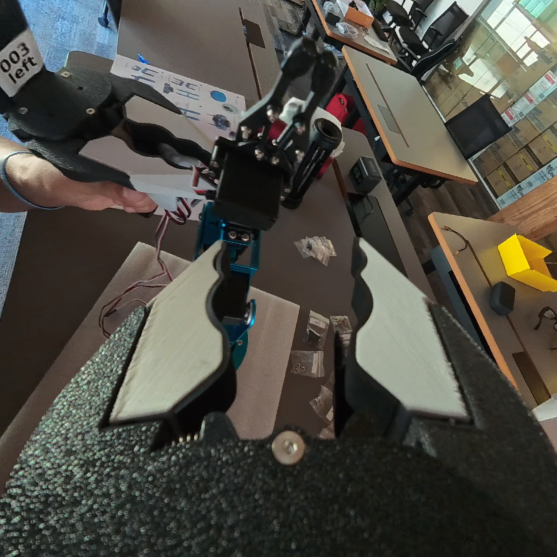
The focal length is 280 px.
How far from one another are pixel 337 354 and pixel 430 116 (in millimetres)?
2332

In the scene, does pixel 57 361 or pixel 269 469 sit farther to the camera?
pixel 57 361

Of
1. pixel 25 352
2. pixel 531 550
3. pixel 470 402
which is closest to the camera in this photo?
pixel 531 550

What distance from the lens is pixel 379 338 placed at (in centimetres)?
7.8

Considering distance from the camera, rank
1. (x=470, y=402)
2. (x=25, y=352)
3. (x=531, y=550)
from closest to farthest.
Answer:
(x=531, y=550)
(x=470, y=402)
(x=25, y=352)

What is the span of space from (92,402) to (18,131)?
23.2 cm

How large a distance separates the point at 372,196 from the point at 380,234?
12.5 cm

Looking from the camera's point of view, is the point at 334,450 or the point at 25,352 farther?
the point at 25,352

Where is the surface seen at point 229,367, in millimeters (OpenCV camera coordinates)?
(-13, 23, 75)

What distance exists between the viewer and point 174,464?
5.1 cm

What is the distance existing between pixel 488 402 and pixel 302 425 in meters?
0.395

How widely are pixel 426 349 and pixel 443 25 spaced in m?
5.949

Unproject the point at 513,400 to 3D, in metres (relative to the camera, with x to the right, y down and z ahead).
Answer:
(0.053, 0.027, 0.061)

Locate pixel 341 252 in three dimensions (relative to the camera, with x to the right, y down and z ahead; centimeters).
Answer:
(13.8, -5.6, 59.6)

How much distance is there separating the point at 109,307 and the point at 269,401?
253 millimetres

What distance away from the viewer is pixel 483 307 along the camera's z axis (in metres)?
1.127

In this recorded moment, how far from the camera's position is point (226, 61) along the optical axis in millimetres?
1330

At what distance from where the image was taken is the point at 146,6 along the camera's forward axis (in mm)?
1287

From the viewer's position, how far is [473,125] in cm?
209.9

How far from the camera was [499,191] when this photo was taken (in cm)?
354.7

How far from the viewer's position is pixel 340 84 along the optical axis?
2.643 metres

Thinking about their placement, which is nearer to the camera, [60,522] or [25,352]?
[60,522]

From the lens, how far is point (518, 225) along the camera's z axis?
2.080m
